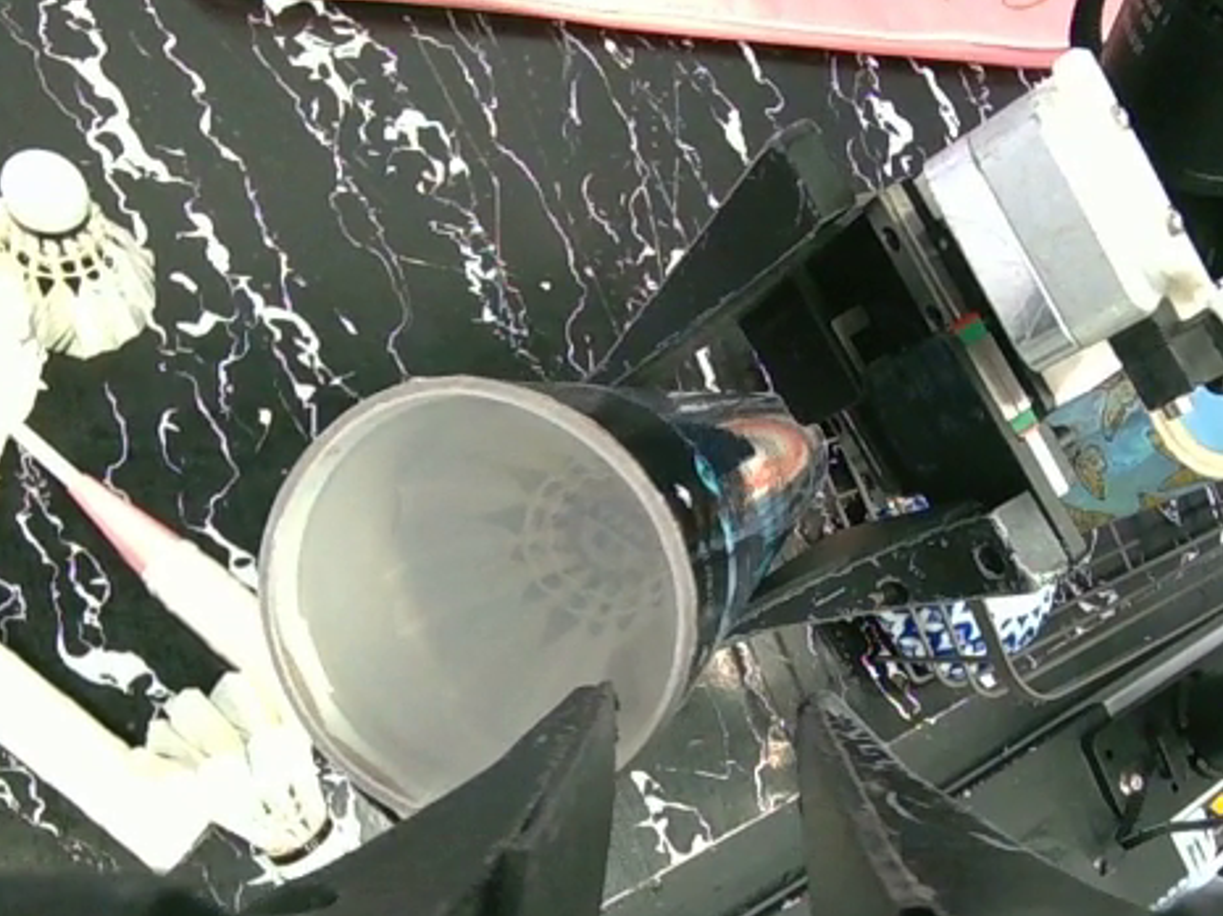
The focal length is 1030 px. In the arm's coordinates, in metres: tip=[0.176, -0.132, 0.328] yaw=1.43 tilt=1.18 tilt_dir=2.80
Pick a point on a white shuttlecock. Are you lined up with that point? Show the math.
White shuttlecock: pixel (90, 272)
Going straight down, the gripper lands at: (659, 715)
Error right in the picture ≈ -0.126 m
Error up in the picture ≈ 0.192 m
Picture right, in the arm's axes = (cos(yaw), sin(yaw)) = (cos(1.43), sin(1.43)) = (0.140, 0.990)
Picture up, in the arm's axes = (-sin(yaw), cos(yaw)) = (-0.990, 0.140)
Move = error right × picture right + error up × picture up = -0.126 × (0.140, 0.990) + 0.192 × (-0.990, 0.140) = (-0.208, -0.098) m
Goal = tip + move = (0.176, -0.132) + (-0.208, -0.098) = (-0.032, -0.230) m
Distance to move = √((-0.208)² + (-0.098)²) = 0.230 m
Lined up (within 0.02 m)? 0.230 ≥ 0.02, so no
